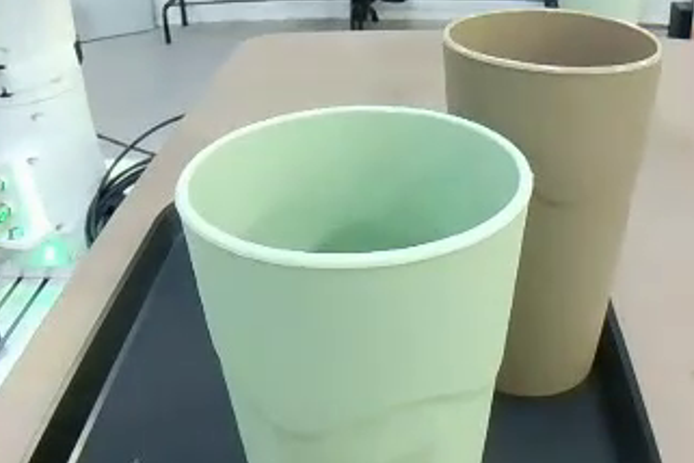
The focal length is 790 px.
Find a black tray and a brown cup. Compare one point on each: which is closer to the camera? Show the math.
Black tray: pixel (143, 401), depth ≈ 36.1 cm
Brown cup: pixel (561, 81), depth ≈ 25.6 cm
Depths: 25.6 < 36.1
Closer to the camera: brown cup
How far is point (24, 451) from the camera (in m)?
0.333
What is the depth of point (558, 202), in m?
0.287
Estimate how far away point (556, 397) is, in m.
0.351
